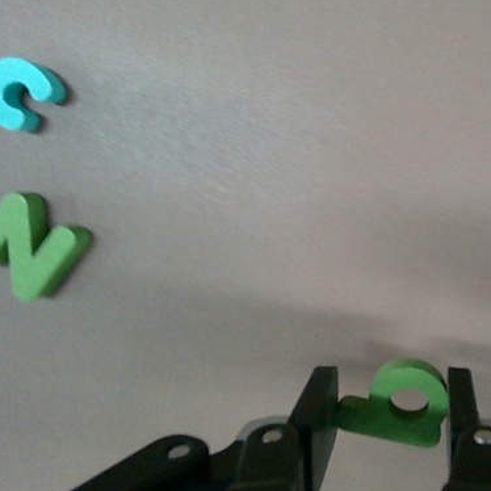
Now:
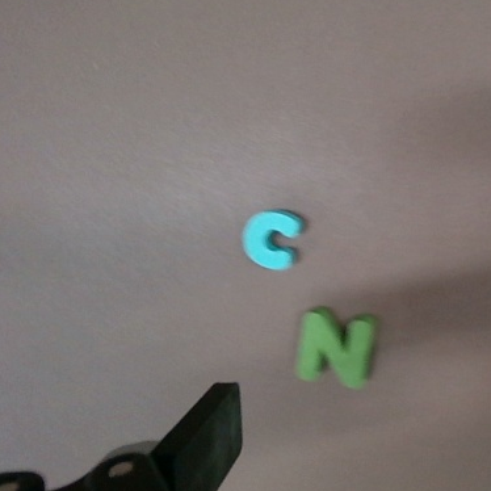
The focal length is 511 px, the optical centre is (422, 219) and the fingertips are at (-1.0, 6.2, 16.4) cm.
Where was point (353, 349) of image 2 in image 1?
[42, 258]
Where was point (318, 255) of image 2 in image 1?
[65, 138]
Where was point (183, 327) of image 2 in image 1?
out of view
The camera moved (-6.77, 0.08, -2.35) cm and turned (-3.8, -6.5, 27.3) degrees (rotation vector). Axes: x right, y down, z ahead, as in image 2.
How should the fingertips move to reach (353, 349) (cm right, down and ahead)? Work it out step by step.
Same point in image 1: (42, 258)
Lens distortion: small
With the camera's turn undone = (42, 258) rotated by (3.8, 6.5, -27.3) degrees = (174, 367)
Parallax in x = 174 - 353 = -179 px
Pixels from centre = 174 - 422 = -248 px
Depth = (focal length × move right - pixels from centre × move ahead) / parallax = (511 × (-6.77) - (-248) × (-2.35)) / (-179) = (-3459.47 - 582.8) / (-179) = -4042.27 / (-179) = 22.6 cm
Right of the camera = (x - centre x) × depth / focal length = (353 - 422) × 22.6 / 511 = -3.1 cm
Down from the camera = (y - centre y) × depth / focal length = (349 - 219) × 22.6 / 511 = 5.7 cm
Offset = (right, down, depth) - fingertips = (-3.1, 5.7, 22.6) - (-1.0, 6.2, 16.4) = (-2.1, -0.5, 6.2) cm
Between the fingers? no
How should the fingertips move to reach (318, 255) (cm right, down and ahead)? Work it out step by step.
Same point in image 1: (65, 138)
Lens distortion: small
With the camera's turn undone = (65, 138) rotated by (3.8, 6.5, -27.3) degrees = (138, 260)
Parallax in x = 138 - 318 = -180 px
Pixels from centre = 138 - 422 = -284 px
Depth = (focal length × move right - pixels from centre × move ahead) / parallax = (511 × (-6.77) - (-284) × (-2.35)) / (-180) = (-3459.47 - 667.4) / (-180) = -4126.87 / (-180) = 22.9 cm
Right of the camera = (x - centre x) × depth / focal length = (318 - 422) × 22.9 / 511 = -4.7 cm
Down from the camera = (y - centre y) × depth / focal length = (255 - 219) × 22.9 / 511 = 1.6 cm
Offset = (right, down, depth) - fingertips = (-4.7, 1.6, 22.9) - (-1.0, 6.2, 16.4) = (-3.7, -4.6, 6.5) cm
Between the fingers? no
